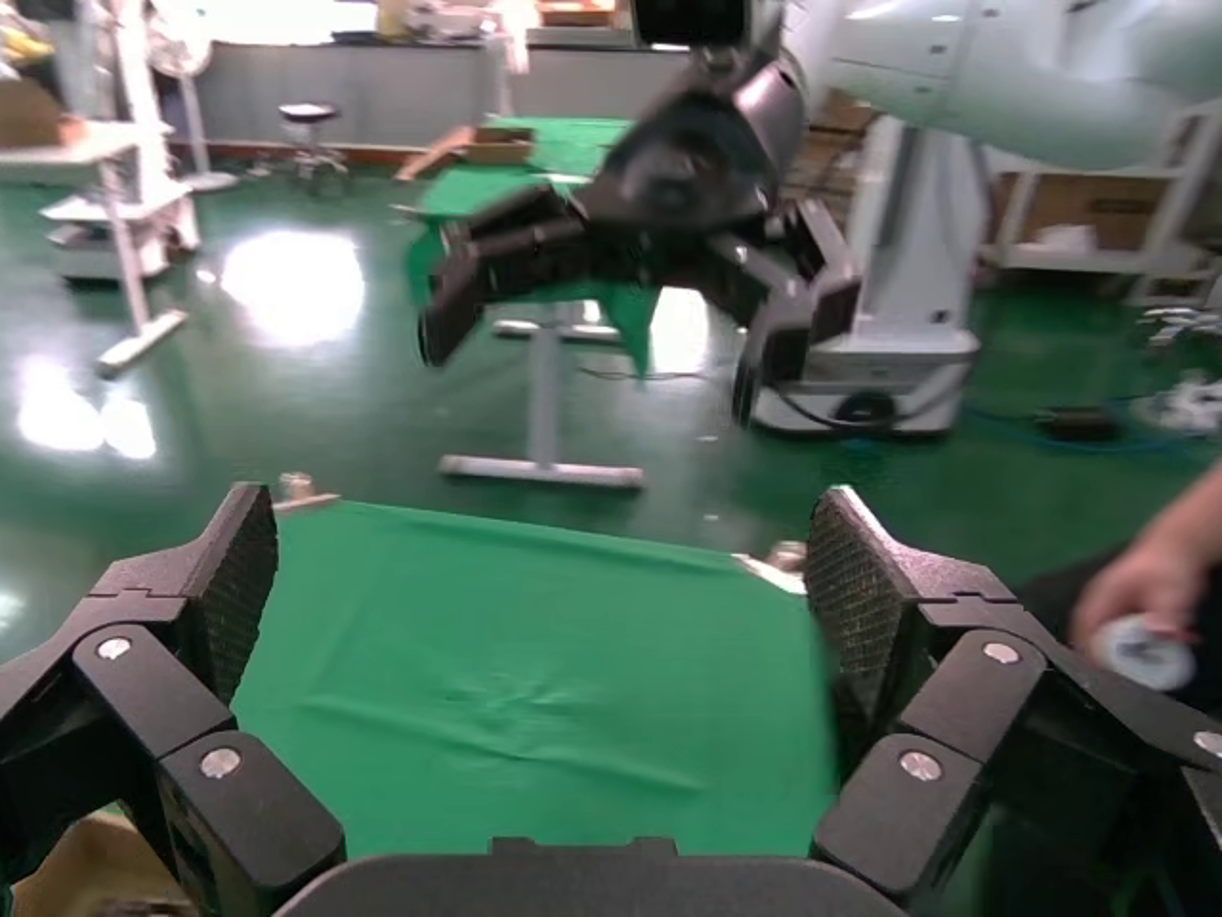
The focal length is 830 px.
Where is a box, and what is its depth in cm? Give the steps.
Location: (14, 106)
Endpoints: (12, 81), (12, 148)
Size in pixels = 148 - 81 = 67 px
Actual size ~ 21.7 cm
Distance from the camera = focal length * actual size / size in pixels = 830 * 21.7 / 67 = 268.8 cm
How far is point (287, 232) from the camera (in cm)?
444.0
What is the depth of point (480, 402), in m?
2.86
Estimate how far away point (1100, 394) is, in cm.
290.5
